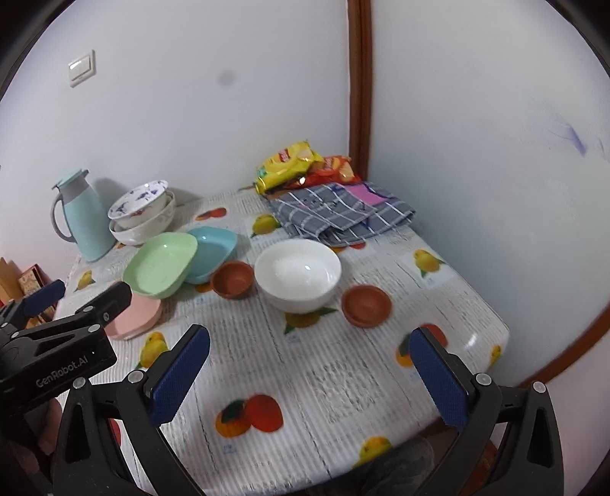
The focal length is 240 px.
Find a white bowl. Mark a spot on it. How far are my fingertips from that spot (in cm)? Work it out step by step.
Where the fingertips would meet: at (311, 325), depth ≈ 12.9 cm
White bowl: at (297, 274), depth ≈ 38.3 cm
Forward = object depth - fingertip depth = 38.3 - 12.9 = 25.4 cm
Right of the fingertips ≈ -2.1 cm
Down from the fingertips ≈ -1.3 cm
Total distance = √(forward² + right² + down²) = √(25.4² + (-2.1)² + (-1.3)²) = 25.5 cm
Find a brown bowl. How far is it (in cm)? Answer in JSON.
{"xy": [365, 305], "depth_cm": 33.9}
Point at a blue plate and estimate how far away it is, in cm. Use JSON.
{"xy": [217, 243], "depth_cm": 45.3}
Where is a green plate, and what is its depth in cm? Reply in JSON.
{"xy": [155, 272], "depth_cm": 35.8}
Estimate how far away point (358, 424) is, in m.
0.220
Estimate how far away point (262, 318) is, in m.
0.337
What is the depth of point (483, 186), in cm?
37.7
